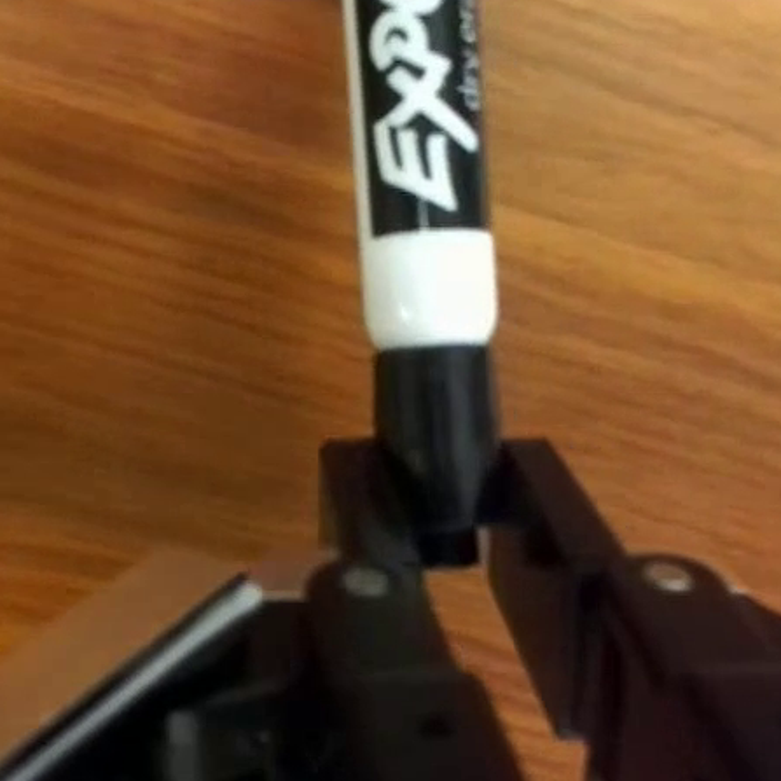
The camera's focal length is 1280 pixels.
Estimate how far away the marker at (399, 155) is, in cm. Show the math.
Actual span ≈ 1.6 cm
Endpoints: (353, 159), (482, 150)
Span in the image = √((482 − 353)² + (159 − 150)²) = 129 px
Distance from the camera = focal length × actual span ÷ span in the image = 1280 × 1.6 ÷ 129 = 15.9 cm
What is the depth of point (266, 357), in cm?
21.3
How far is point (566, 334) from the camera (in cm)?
21.4
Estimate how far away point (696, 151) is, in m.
0.20
